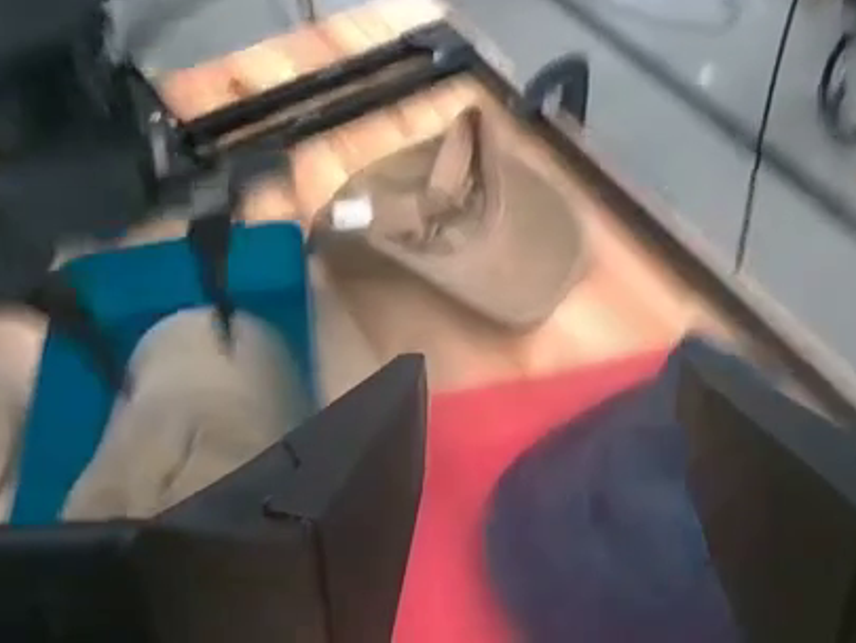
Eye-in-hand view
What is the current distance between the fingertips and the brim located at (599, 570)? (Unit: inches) 12.9 inches
